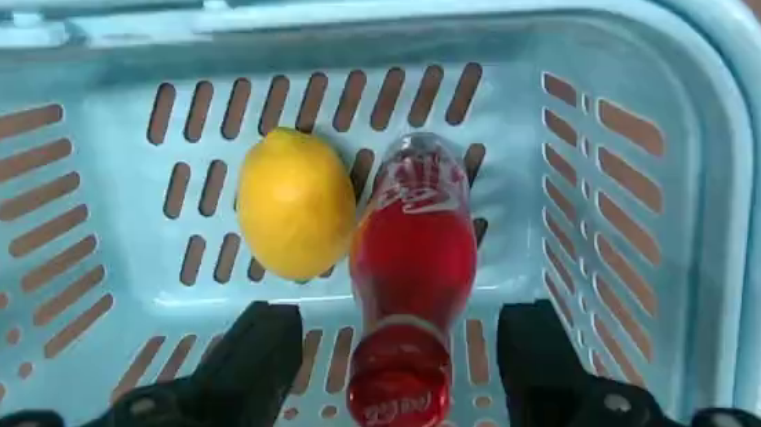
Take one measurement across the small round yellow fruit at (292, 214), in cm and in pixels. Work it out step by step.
Actual span ~ 7.6 cm
Edges: (275, 275), (315, 136)
Apparent span = sqrt((315 - 275)**2 + (275 - 136)**2) = 145 px
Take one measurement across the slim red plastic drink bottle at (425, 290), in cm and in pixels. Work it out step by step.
Actual span ~ 4.3 cm
Edges: (351, 278), (467, 297)
Apparent span = sqrt((467 - 351)**2 + (297 - 278)**2) = 118 px
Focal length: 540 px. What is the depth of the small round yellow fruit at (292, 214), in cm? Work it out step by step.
Depth = focal length * actual span / apparent span = 540 * 7.6 / 145 = 28.3 cm
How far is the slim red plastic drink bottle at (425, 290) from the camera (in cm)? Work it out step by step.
Depth = focal length * actual span / apparent span = 540 * 4.3 / 118 = 19.7 cm
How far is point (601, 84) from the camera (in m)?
0.200
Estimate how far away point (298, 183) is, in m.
0.263
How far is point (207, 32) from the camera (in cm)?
12.8
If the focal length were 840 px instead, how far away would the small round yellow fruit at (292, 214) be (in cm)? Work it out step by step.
Depth = focal length * actual span / apparent span = 840 * 7.6 / 145 = 44.0 cm
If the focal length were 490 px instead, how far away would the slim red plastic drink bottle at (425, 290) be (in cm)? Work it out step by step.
Depth = focal length * actual span / apparent span = 490 * 4.3 / 118 = 17.9 cm
